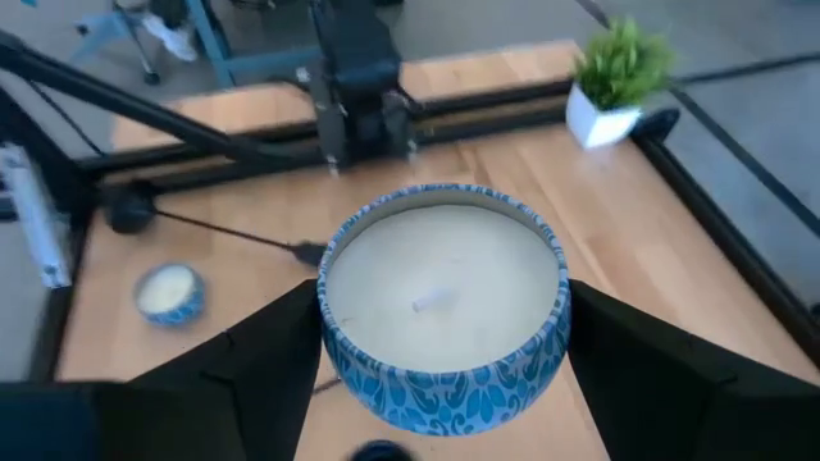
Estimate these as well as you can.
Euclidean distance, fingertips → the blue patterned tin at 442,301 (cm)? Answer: 1 cm
